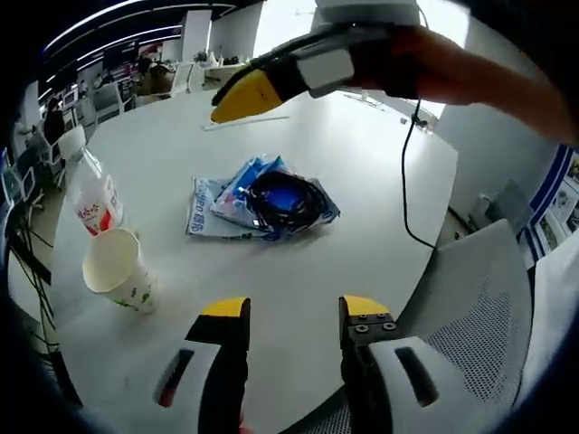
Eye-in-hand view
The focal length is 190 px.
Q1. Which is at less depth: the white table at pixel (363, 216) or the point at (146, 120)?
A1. the white table at pixel (363, 216)

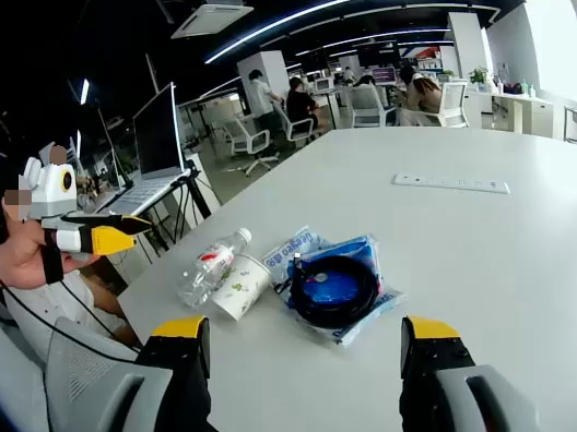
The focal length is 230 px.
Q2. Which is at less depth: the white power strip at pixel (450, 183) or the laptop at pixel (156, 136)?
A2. the white power strip

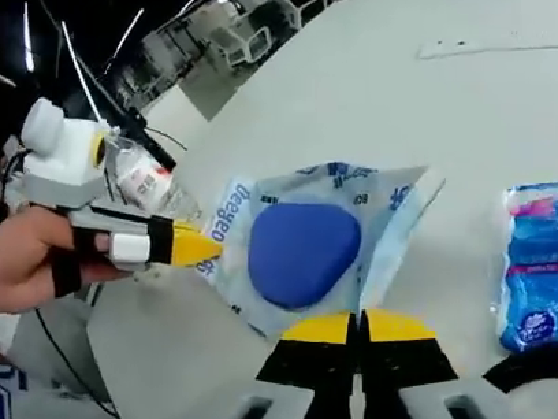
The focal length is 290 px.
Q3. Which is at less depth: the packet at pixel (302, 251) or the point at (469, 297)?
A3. the point at (469, 297)

